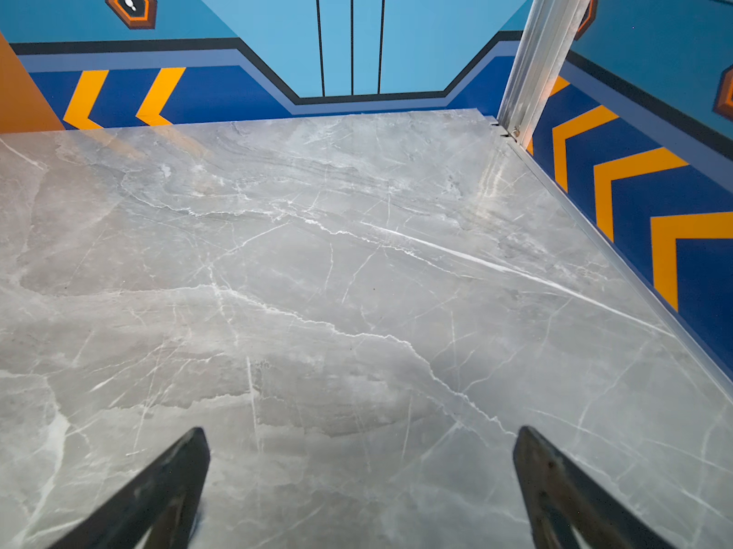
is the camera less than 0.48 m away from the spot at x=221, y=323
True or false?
true
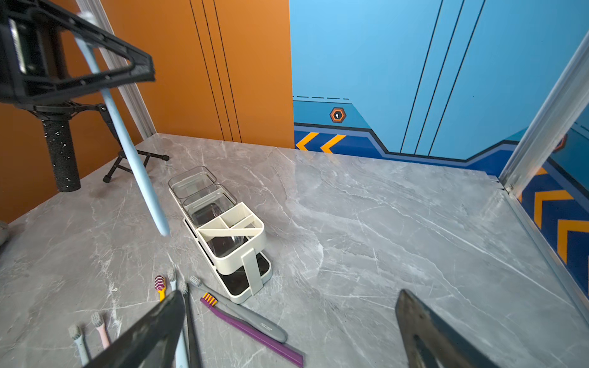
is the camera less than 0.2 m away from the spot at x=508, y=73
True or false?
false
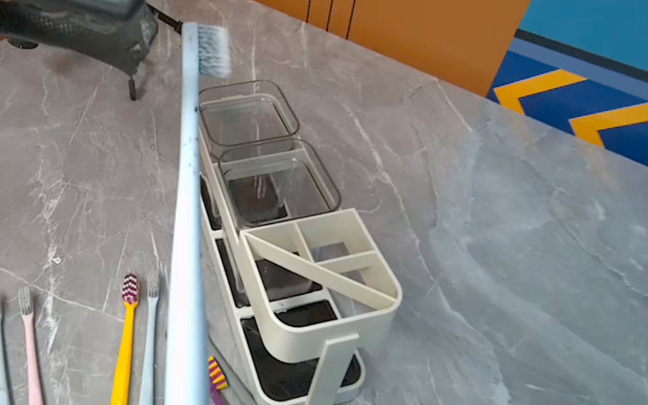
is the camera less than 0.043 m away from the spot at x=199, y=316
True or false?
false
